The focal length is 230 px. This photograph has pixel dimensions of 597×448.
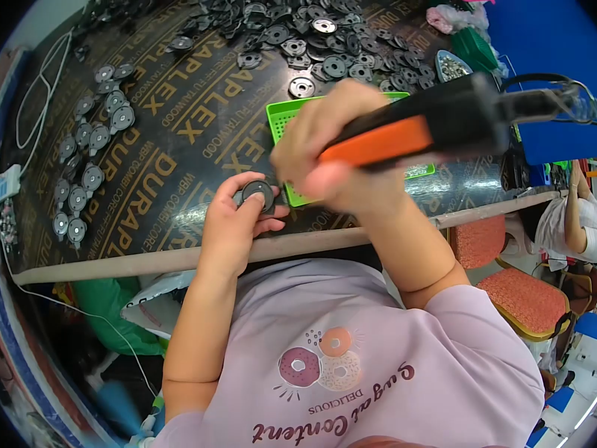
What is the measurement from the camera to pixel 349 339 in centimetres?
21.3

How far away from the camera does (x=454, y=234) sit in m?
0.76

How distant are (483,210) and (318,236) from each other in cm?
38.8

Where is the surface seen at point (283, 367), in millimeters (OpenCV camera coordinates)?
(-16, 143, 196)

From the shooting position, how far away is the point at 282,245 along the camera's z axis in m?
0.32

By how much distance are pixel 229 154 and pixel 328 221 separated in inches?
6.96

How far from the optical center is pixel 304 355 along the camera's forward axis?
21.3 centimetres

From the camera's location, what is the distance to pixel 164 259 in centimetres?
29.9

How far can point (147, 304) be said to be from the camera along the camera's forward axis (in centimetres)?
55.5

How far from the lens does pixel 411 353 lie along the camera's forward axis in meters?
0.17

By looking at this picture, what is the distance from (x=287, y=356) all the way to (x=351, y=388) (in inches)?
2.93

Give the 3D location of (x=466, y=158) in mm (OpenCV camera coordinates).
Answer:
(359, -143, 381)

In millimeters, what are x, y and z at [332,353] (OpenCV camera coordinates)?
(35, 135, 210)

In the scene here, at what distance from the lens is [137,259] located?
0.954 ft

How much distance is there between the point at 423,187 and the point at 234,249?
1.086 ft

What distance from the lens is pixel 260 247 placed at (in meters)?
0.32
